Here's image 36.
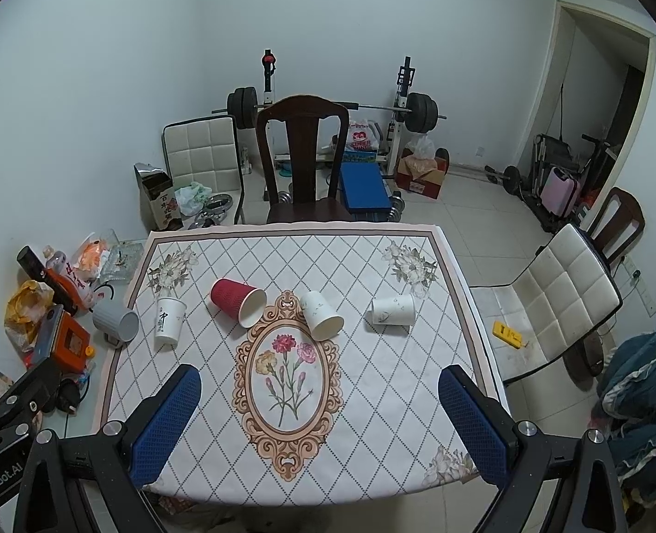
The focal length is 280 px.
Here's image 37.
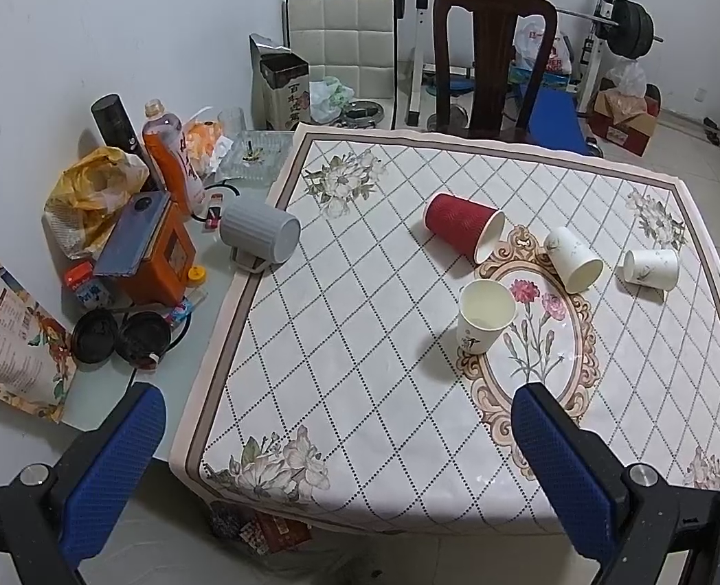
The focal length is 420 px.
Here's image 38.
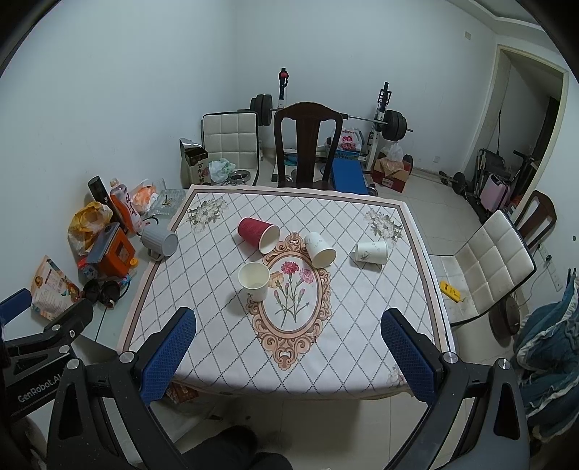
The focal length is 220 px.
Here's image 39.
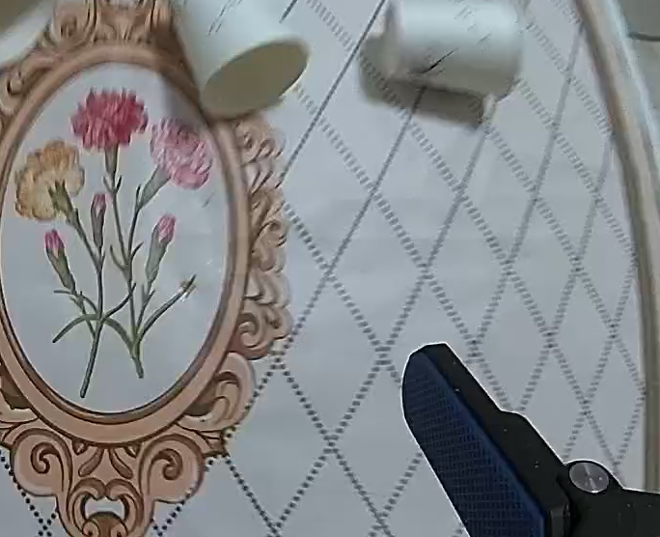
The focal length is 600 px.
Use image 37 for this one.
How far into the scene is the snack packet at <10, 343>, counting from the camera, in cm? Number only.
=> 42.1
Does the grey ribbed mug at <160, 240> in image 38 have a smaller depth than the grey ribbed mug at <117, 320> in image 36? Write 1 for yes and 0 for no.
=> 0
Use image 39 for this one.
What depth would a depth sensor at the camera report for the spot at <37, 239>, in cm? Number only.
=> 33.4
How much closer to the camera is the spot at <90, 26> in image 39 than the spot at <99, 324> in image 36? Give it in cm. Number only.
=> 13.5
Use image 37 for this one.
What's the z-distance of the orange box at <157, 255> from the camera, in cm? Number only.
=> 54.0
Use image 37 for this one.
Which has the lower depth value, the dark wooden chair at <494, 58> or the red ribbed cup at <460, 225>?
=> red ribbed cup
